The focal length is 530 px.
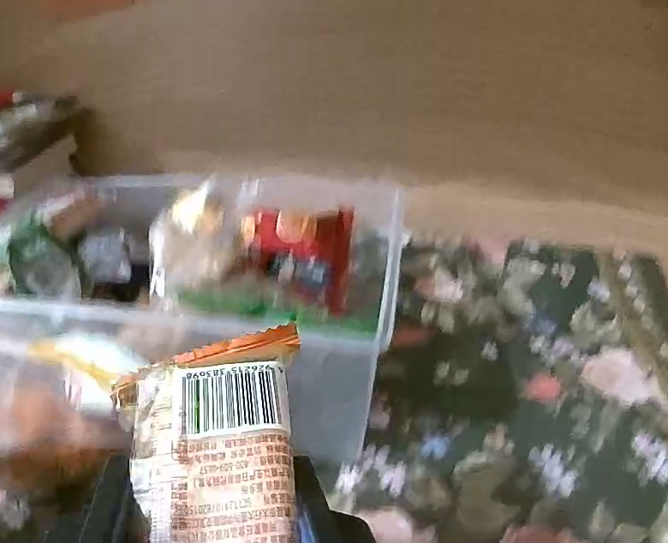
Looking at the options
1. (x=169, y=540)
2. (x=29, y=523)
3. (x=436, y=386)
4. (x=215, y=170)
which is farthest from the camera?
(x=215, y=170)

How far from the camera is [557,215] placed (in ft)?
1.284

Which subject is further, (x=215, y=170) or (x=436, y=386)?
(x=215, y=170)

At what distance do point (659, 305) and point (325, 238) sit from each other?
0.256 m

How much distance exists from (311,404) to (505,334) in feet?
0.492

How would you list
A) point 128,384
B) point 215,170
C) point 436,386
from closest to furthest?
1. point 128,384
2. point 436,386
3. point 215,170

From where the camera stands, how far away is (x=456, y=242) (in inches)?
15.30

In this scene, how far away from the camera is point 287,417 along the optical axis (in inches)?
4.34

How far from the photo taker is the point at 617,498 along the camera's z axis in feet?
0.658

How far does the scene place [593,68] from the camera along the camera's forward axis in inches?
13.02

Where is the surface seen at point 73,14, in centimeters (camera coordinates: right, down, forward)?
(-19.9, -22.4, 36.6)

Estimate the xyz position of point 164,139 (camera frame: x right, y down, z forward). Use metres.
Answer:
(-0.136, -0.113, 0.417)

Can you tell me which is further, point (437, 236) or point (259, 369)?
point (437, 236)

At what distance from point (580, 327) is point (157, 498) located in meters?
0.302

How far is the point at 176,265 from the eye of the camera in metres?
0.194

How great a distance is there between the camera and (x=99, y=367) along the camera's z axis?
0.180m

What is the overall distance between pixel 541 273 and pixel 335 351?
0.229m

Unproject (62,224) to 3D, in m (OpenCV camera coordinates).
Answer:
(-0.157, -0.031, 0.282)

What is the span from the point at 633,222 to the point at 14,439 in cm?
43.3

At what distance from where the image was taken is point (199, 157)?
1.384ft

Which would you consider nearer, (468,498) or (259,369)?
(259,369)

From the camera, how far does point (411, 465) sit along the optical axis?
22.3 cm

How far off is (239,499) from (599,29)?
37.7 centimetres
